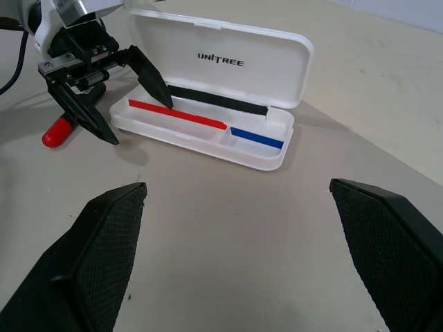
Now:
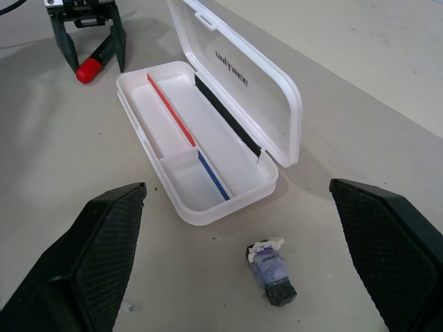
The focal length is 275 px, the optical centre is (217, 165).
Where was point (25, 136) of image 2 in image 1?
out of view
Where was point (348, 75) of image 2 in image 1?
[361, 126]
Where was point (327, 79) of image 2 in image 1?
[337, 132]
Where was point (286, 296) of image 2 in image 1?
out of view
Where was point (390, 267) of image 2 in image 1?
on the gripper
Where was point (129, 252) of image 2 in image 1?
on the gripper
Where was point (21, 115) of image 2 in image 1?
out of view
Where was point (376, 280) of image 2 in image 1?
on the gripper
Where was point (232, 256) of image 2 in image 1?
out of view
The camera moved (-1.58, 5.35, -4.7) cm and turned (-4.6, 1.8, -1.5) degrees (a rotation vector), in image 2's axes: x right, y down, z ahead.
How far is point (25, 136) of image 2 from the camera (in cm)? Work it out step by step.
In image 1: out of view, so can't triangulate
Estimated depth ≈ 26.3 cm
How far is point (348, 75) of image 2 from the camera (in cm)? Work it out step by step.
In image 1: (361, 126)
Lens distortion: small
With the camera's turn undone = (361, 126) rotated by (4.6, -1.8, 1.5) degrees = (353, 108)
Parallax in y = 108 - 75 = 33 px
Pixels from centre = 108 - 165 = -57 px
Depth = (focal length * move down - pixels from centre * move ahead) / parallax = (275 * 5.35 - (-57) * (-4.7)) / 33 = (1471.25 - 267.9) / 33 = 1203.35 / 33 = 36.5 cm
